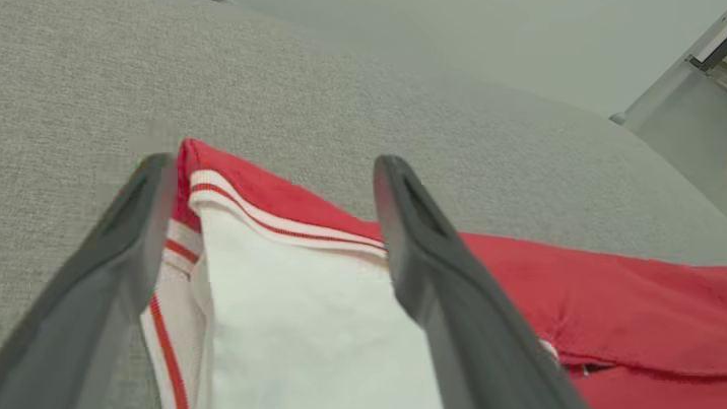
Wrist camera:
Straight-line distance, the white panel @ (309, 364) to the point at (171, 79): 6.5 inches.
The camera depth at the white panel @ (309, 364) is 7.7 inches.
From the point at (722, 124) to the point at (632, 208) it is 129.9 inches.
Given the point at (251, 29) and the point at (161, 402), the farther one from the lens is the point at (251, 29).
Of the point at (632, 208) and the point at (171, 79), the shallower in depth is the point at (171, 79).
